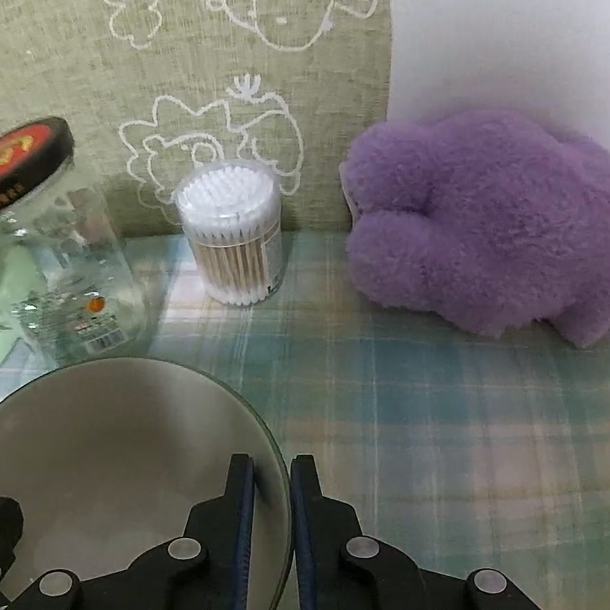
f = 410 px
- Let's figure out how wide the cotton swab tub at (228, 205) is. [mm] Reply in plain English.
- It's about 52 mm across.
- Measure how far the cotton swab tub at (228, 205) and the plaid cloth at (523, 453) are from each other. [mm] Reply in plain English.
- Roughly 206 mm in a straight line.
